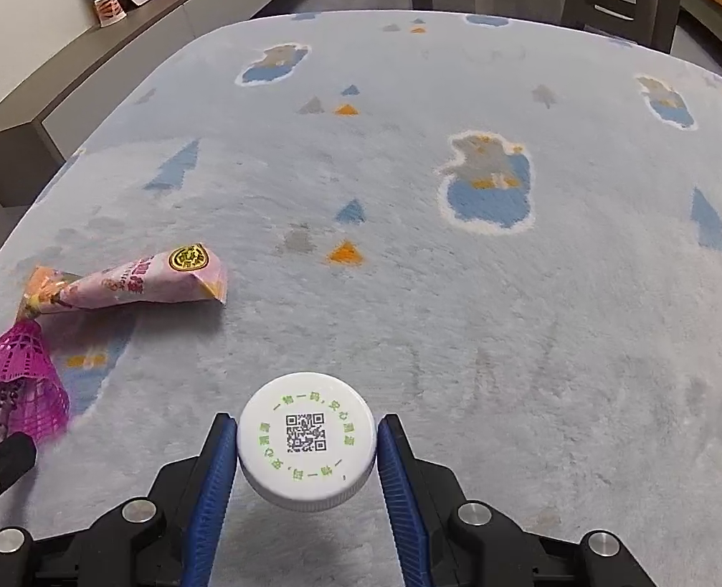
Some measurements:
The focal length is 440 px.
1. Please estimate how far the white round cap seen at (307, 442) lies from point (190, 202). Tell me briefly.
19.2 cm or so.
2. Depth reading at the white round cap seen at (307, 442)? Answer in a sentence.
It's 11.2 cm away.
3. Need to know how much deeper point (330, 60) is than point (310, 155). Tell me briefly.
8.3 cm.
